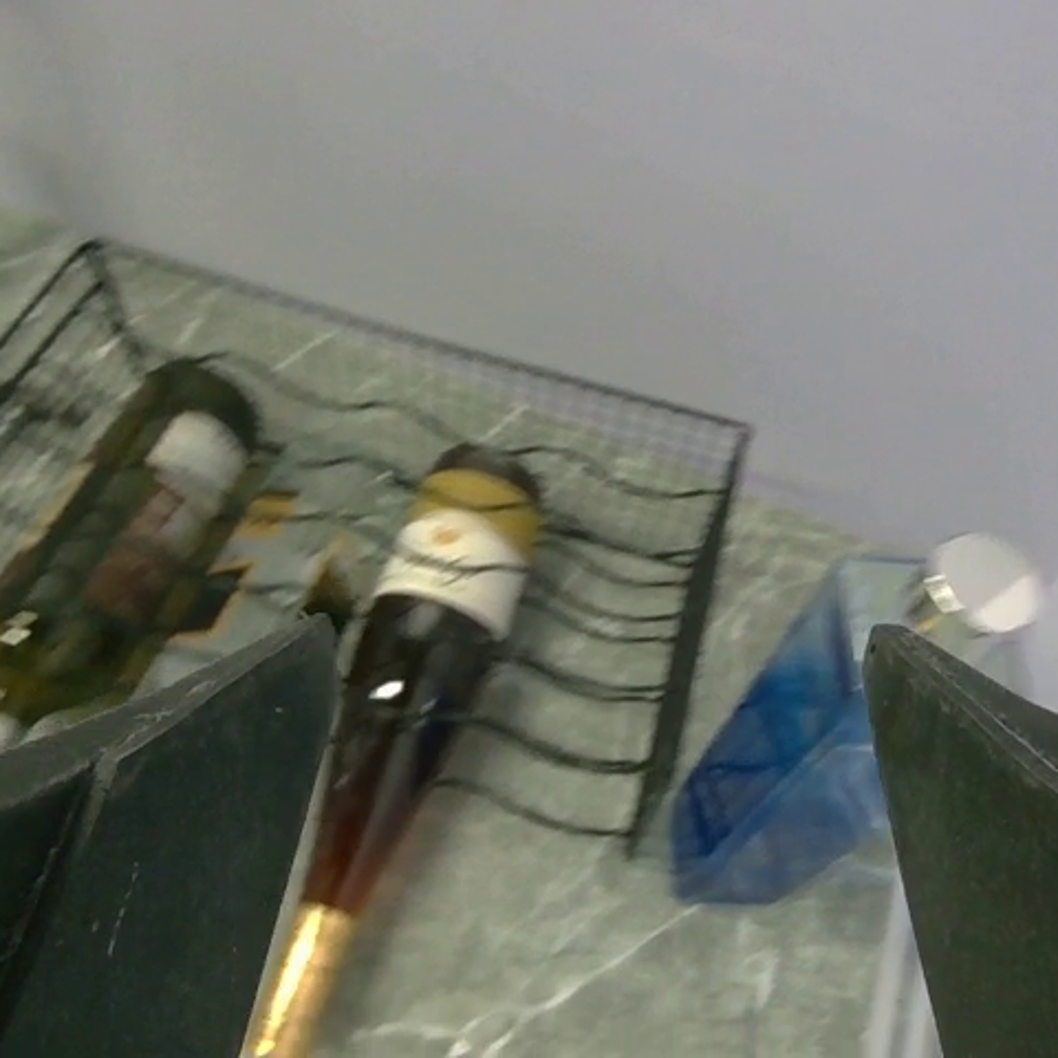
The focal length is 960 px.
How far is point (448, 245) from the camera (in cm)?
60.4
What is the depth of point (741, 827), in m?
0.415
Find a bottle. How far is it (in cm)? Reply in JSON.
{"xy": [448, 585], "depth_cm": 50.9}
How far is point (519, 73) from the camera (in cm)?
49.7
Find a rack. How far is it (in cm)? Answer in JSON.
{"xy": [378, 395], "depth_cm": 66.4}
